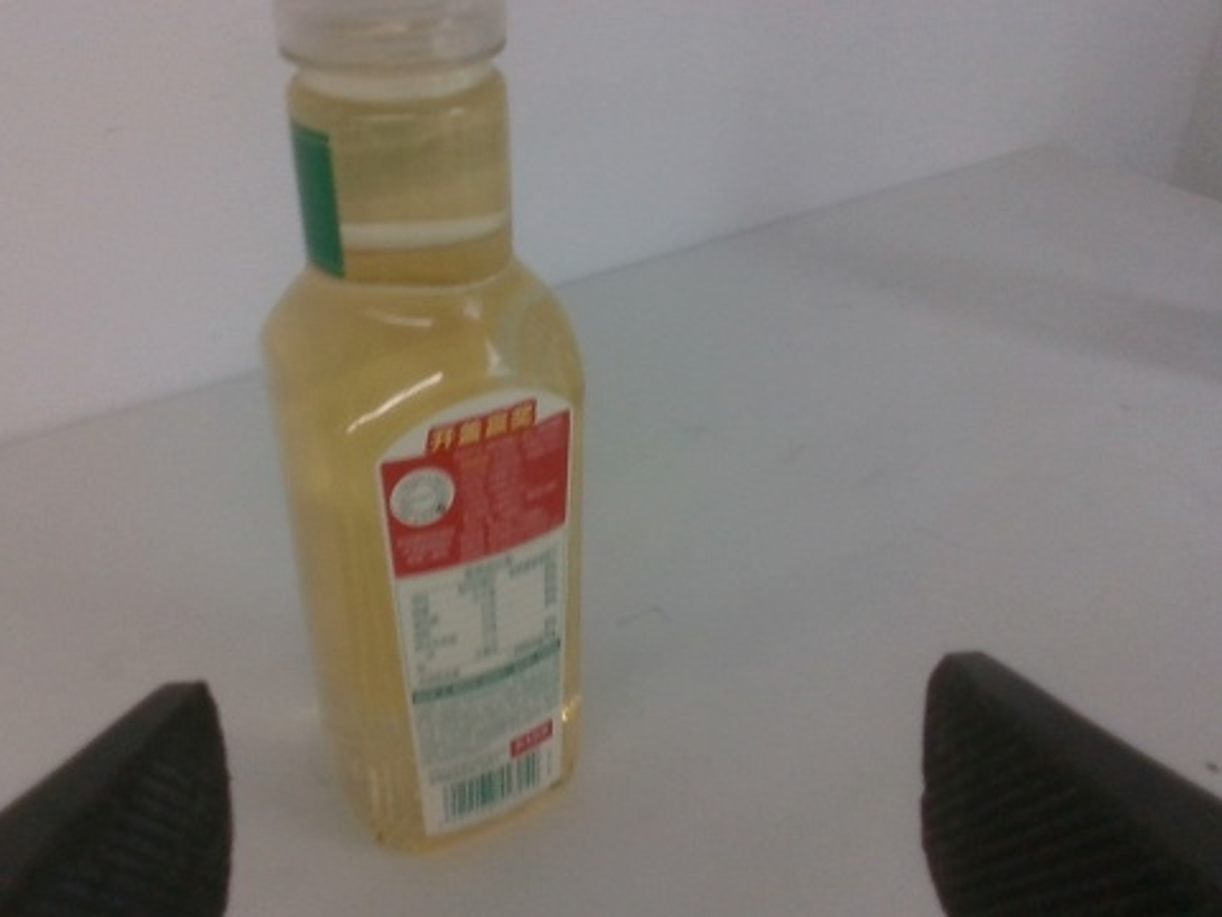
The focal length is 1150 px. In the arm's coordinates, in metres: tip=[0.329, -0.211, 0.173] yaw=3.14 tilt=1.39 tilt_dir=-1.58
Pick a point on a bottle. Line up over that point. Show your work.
Bottle: pixel (431, 510)
Spot straight below the gripper: below the picture
Gap right in the picture ≈ -0.026 m
Gap up in the picture ≈ 0.108 m
Picture right, in the arm's axes = (cos(yaw), sin(yaw)) = (cos(3.14), sin(3.14)) = (-1.000, 0.002)
Picture up, in the arm's axes = (-sin(yaw), cos(yaw)) = (-0.002, -1.000)
Move = gap right × picture right + gap up × picture up = -0.026 × (-1.000, 0.002) + 0.108 × (-0.002, -1.000) = (0.026, -0.108) m
New position = tip + move = (0.329, -0.211) + (0.026, -0.108) = (0.355, -0.319) m
Length of the move = √(0.026² + (-0.108)²) = 0.111 m
Already lined up (within 0.02 m)? 0.111 ≥ 0.02, so no
